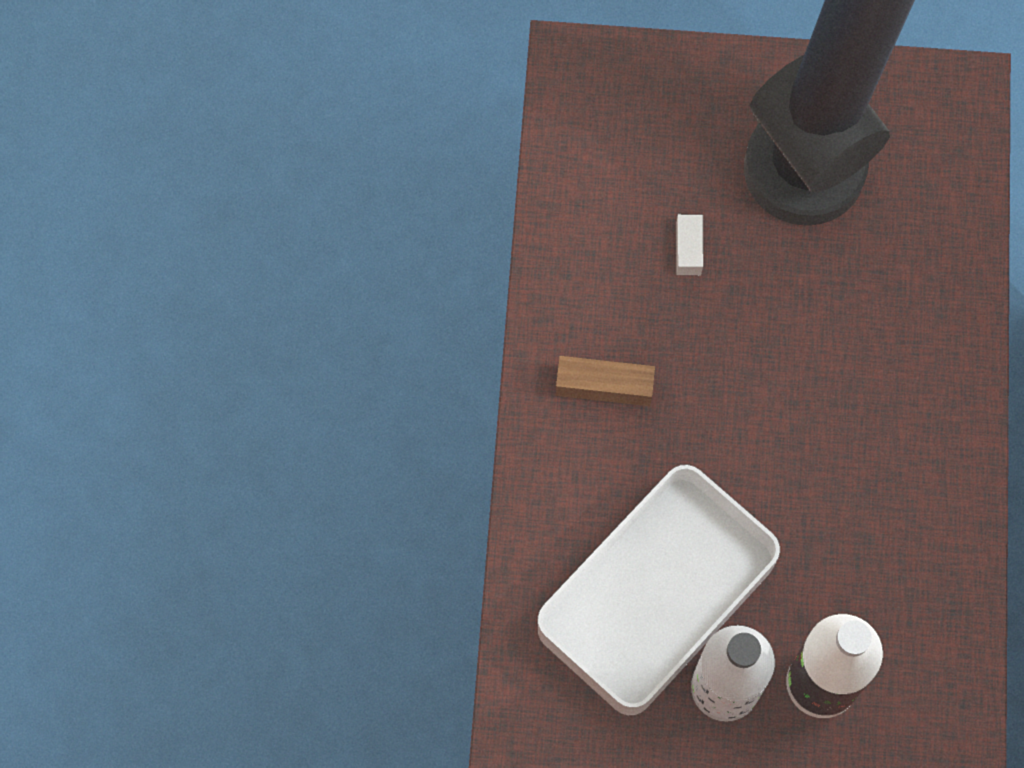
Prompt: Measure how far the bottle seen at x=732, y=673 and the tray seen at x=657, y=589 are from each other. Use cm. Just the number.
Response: 20

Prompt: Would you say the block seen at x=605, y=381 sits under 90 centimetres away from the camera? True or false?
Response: False.

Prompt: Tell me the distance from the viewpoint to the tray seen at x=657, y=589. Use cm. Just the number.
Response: 218

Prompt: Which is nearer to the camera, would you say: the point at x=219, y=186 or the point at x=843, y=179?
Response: point at x=843, y=179

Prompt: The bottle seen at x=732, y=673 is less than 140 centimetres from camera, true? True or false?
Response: False.

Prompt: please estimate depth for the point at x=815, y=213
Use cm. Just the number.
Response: 228

